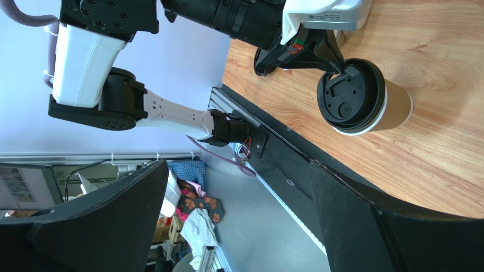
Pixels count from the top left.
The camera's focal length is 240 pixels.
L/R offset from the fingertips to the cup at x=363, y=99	Right 141mm
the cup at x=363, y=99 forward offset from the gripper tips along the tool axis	123mm
